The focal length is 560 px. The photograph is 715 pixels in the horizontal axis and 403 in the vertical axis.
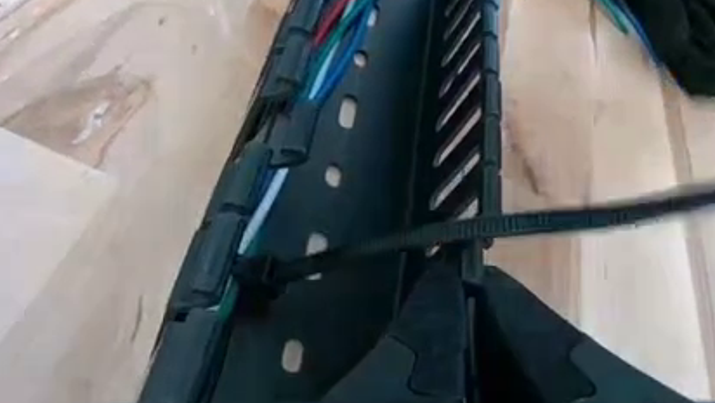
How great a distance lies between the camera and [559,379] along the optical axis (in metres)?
0.061

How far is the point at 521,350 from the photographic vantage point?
70 millimetres

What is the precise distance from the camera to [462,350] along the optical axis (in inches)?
2.84

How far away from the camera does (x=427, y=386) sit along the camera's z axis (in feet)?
0.200

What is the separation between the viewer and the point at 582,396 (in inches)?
2.24

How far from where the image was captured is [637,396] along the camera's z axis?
0.057m

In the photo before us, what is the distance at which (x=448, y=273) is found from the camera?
0.323 ft

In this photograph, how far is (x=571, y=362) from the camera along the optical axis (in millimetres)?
65

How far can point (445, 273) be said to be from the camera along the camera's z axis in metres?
0.099
